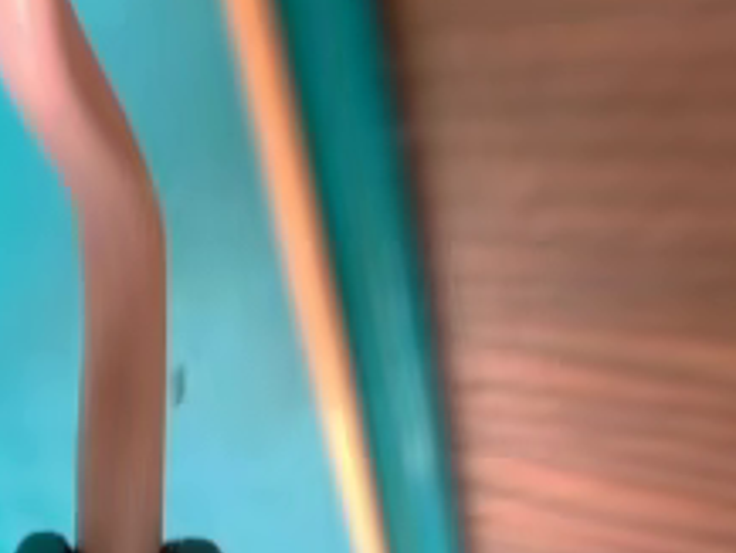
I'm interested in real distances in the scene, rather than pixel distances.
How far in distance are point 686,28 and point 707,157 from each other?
0.023 metres

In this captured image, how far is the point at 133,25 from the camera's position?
19.0cm

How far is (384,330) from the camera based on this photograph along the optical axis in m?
0.215

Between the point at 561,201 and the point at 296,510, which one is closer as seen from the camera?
the point at 561,201

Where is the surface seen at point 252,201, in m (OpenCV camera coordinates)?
(-0.022, -0.014, 0.205)

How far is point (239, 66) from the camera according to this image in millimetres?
192

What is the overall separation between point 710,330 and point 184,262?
95mm

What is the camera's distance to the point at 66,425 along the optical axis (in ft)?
0.774

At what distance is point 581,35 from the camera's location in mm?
189

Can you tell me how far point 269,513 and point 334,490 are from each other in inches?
0.65

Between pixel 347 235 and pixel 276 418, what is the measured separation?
0.045 metres

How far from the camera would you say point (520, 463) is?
0.232 metres

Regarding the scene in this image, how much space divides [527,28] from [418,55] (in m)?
0.018

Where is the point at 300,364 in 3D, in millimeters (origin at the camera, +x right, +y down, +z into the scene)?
(-14, 17, 221)

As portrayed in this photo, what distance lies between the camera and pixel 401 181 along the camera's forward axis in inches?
8.04

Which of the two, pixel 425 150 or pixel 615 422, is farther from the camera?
pixel 615 422

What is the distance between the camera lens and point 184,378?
22.6 cm

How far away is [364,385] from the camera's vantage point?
0.221m

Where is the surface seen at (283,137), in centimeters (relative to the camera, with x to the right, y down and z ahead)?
(-1.5, -2.5, 19.7)

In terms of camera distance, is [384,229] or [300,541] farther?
[300,541]

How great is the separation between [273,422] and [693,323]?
3.16 inches
